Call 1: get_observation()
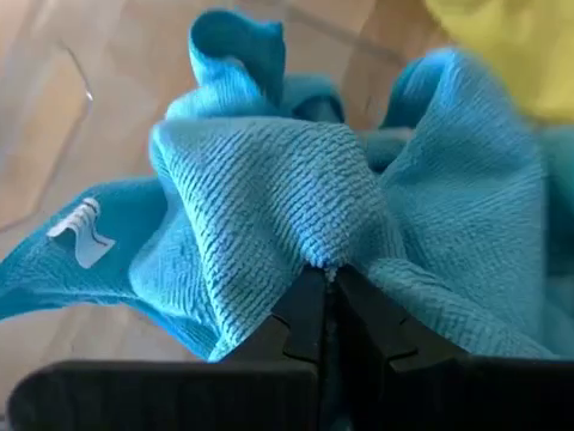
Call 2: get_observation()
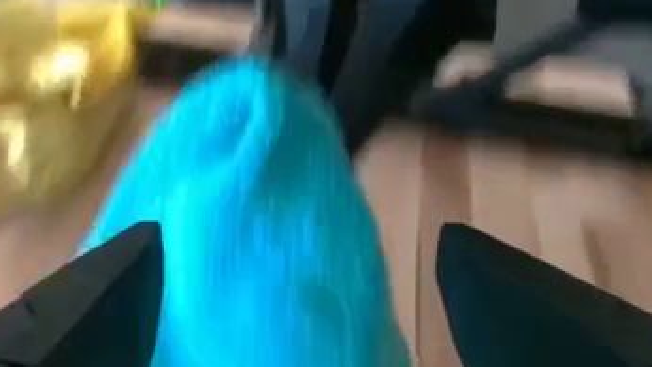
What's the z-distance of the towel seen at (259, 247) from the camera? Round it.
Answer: roughly 13 centimeters
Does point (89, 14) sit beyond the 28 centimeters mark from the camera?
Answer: yes
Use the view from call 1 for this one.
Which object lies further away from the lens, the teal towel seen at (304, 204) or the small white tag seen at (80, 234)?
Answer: the small white tag
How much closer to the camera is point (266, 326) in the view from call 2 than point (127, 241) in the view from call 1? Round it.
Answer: 4 centimeters
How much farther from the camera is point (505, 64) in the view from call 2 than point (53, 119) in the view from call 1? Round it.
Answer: 34 centimeters
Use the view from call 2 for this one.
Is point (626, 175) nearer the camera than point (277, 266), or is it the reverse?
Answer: point (277, 266)
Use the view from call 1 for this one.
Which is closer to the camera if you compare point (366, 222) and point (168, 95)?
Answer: point (366, 222)
